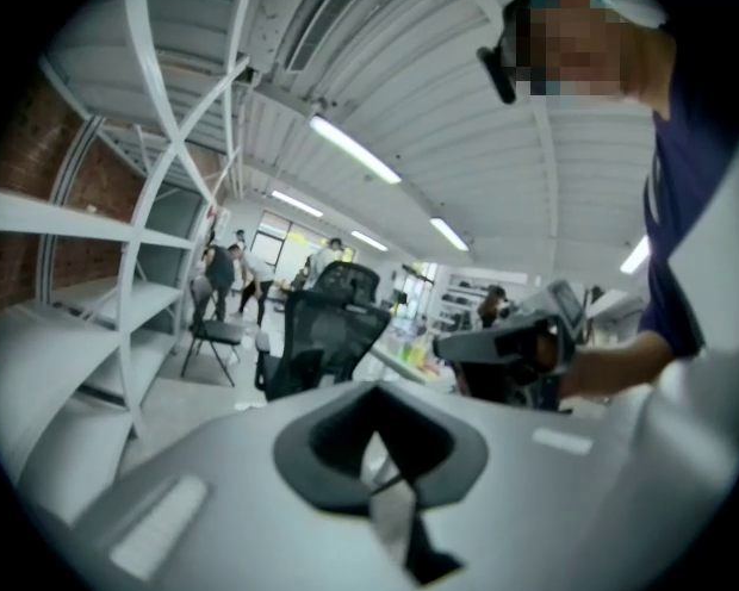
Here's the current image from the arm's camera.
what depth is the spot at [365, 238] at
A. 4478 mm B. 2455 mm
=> A
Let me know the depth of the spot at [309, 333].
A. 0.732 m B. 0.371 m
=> A
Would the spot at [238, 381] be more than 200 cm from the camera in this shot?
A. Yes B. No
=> B
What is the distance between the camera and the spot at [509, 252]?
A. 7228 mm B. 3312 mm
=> B
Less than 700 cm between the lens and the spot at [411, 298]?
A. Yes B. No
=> A
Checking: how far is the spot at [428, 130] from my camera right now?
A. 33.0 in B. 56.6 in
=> B
